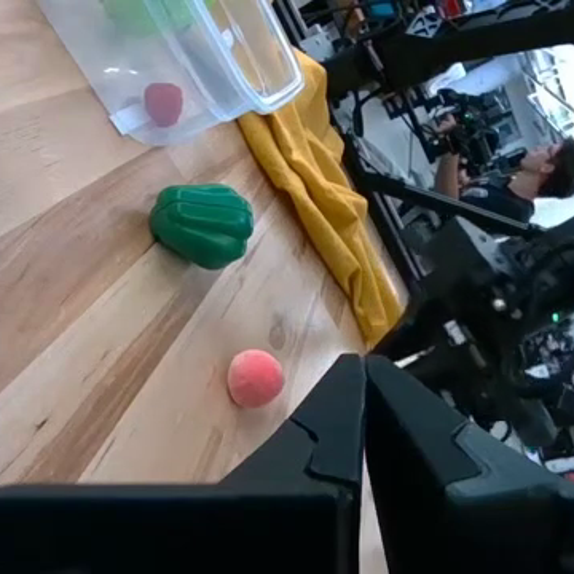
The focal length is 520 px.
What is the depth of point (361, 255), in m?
0.558
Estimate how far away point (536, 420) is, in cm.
32.7
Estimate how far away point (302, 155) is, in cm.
50.3
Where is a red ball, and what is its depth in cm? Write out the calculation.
Position in the image: (254, 375)
Endpoints: (255, 349), (255, 407)
Span in pixels = 407 − 349 = 58 px
Real span ≈ 3.4 cm
Distance from the camera = focal length × real span / span in pixels = 520 × 3.4 / 58 = 30.5 cm
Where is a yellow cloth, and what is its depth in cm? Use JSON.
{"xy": [294, 141], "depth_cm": 50.2}
